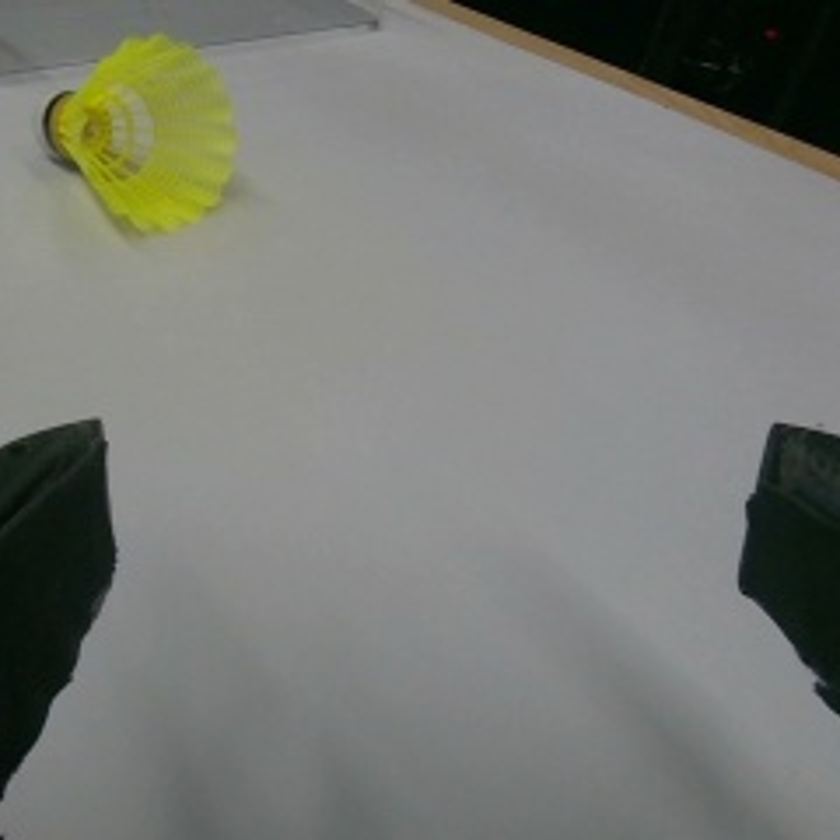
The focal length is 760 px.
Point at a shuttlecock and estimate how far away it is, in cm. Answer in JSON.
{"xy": [141, 131], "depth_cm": 28.0}
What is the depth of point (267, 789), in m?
0.142
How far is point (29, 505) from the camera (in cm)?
7.3
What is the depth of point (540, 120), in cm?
39.3
